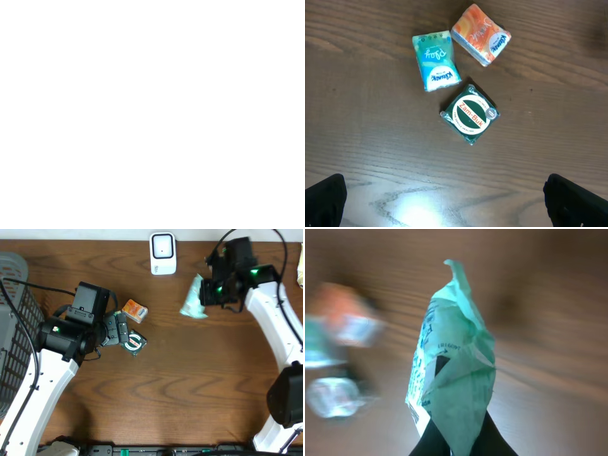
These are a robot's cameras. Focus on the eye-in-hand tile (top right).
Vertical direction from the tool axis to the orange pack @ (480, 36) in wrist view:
up
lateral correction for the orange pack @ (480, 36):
right
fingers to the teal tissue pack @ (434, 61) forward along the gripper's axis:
20.6 cm
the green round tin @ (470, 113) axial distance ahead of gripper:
19.1 cm
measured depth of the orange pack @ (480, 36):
28.5 cm
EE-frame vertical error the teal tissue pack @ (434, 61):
1.5 cm up
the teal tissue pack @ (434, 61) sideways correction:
1.3 cm to the left
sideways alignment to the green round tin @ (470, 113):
3.7 cm to the right
